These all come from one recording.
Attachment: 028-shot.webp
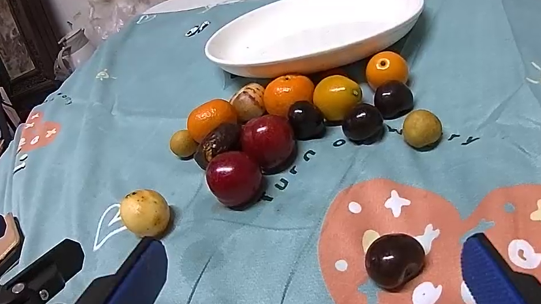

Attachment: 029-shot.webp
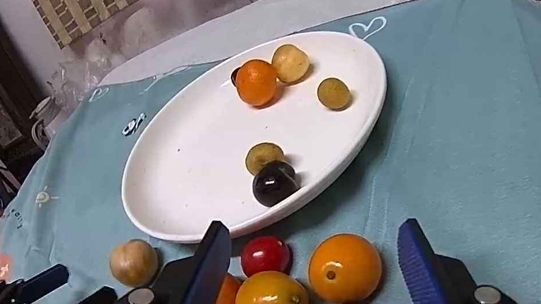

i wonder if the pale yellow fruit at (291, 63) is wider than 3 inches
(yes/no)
No.

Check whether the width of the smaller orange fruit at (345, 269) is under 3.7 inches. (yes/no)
Yes.

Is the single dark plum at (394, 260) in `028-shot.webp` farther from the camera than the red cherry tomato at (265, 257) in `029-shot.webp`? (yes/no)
No.

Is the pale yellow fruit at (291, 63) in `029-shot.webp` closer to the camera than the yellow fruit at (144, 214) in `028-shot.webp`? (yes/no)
No.

